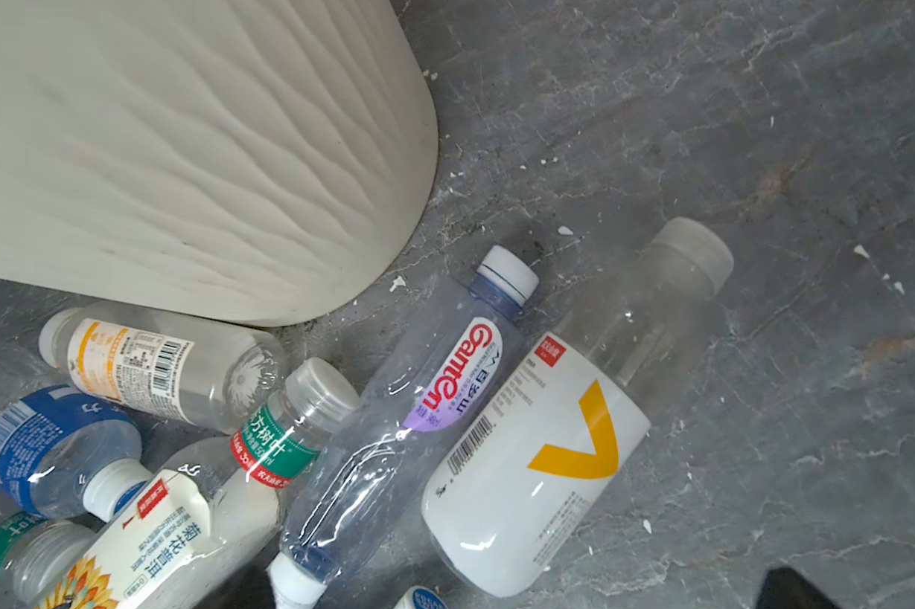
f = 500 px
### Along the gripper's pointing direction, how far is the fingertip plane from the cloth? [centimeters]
Not in the image

### How far apart are the jaw tips and the purple label? [centimeters]
~16.0 centimetres

### Point to the yellow chevron.
column 544, row 462

